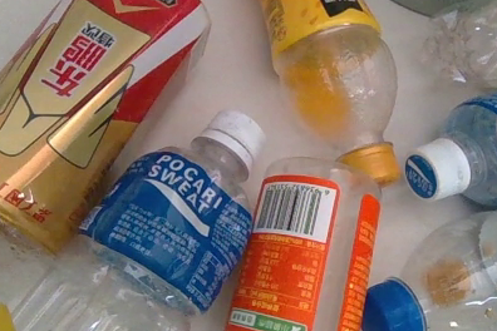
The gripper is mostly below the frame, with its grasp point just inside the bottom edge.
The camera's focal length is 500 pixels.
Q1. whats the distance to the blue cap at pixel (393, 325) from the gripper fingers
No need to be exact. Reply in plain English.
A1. The blue cap at pixel (393, 325) sits 15 centimetres from the gripper's fingertips.

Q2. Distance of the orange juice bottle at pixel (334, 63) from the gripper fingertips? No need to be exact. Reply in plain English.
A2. The separation between the fingertips and the orange juice bottle at pixel (334, 63) measures 19 centimetres.

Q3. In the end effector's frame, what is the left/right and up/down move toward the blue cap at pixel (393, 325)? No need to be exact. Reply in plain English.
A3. The alignment correction needed for the blue cap at pixel (393, 325) in the end effector's frame is 6 centimetres right and 10 centimetres down.

